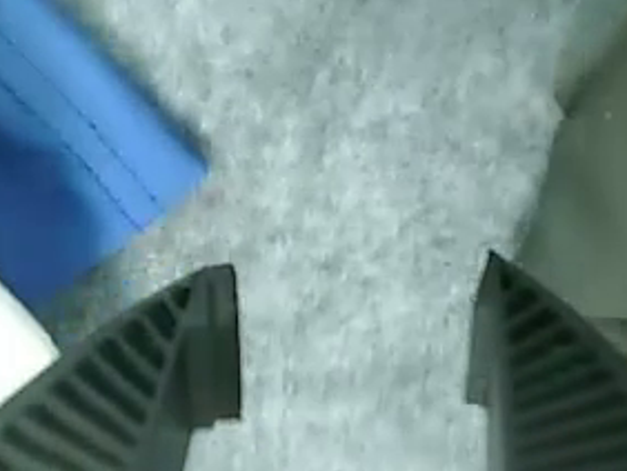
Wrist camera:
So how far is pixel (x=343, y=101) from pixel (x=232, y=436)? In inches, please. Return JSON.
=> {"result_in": 3}
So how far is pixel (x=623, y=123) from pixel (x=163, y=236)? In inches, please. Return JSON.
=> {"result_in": 3}
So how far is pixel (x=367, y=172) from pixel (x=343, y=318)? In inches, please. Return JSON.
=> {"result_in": 1}
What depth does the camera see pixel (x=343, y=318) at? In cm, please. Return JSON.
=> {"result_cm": 19}
